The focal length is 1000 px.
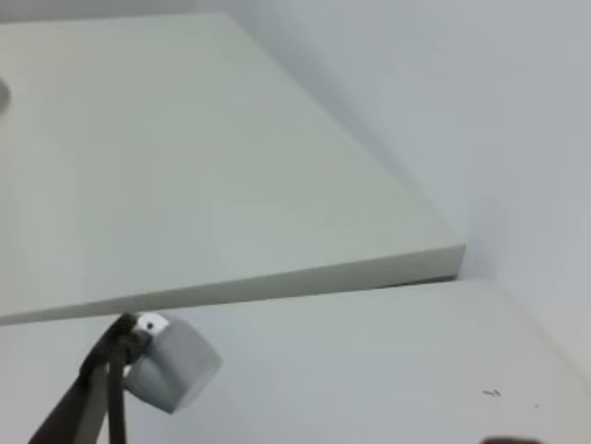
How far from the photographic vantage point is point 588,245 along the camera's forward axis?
0.783 meters

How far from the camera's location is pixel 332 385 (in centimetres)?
75.3

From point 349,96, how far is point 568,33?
1.286 ft

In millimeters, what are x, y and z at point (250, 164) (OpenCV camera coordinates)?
(-48, -61, 1062)

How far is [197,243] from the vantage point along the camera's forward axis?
3.015 ft

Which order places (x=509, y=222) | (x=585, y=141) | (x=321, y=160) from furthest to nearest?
(x=321, y=160) → (x=509, y=222) → (x=585, y=141)

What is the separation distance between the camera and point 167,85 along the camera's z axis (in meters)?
1.214

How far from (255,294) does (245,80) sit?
44.2 centimetres

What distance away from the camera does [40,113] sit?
1118 millimetres

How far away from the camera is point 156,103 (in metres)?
1.169

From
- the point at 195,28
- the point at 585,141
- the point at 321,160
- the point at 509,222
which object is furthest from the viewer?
the point at 195,28

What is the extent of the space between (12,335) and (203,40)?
0.679 meters

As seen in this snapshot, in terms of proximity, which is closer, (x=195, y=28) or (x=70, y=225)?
(x=70, y=225)

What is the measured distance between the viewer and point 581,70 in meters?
0.771

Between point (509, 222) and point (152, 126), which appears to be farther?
point (152, 126)

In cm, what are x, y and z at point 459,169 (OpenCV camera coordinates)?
(15.0, -4.8, 94.8)

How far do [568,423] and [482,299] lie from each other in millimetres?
155

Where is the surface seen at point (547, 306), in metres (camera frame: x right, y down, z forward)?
(0.202, 0.069, 0.840)

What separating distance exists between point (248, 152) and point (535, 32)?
365 mm

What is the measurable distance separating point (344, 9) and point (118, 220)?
14.64 inches

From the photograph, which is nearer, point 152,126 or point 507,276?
point 507,276

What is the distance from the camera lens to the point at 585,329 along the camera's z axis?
0.797 metres

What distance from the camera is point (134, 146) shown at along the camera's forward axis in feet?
3.522
